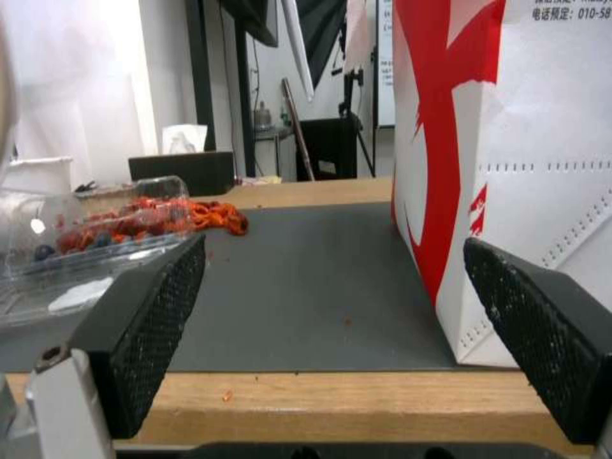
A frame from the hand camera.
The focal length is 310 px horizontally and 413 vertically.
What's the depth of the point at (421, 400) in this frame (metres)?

0.194 metres

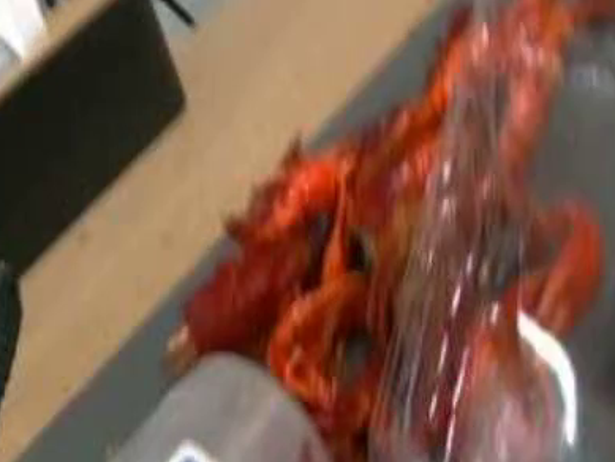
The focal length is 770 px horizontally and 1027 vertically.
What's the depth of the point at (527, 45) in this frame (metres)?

0.326 metres

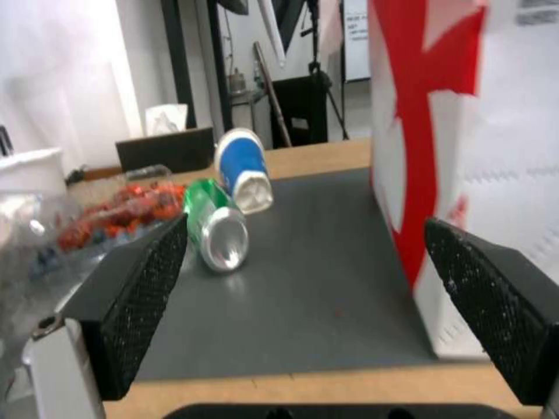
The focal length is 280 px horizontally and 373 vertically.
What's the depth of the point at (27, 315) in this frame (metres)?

0.294 metres

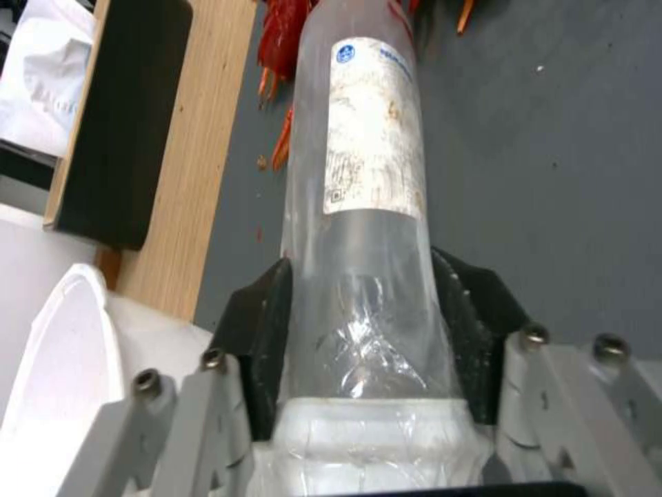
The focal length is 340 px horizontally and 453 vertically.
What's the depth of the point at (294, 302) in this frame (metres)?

0.105 metres

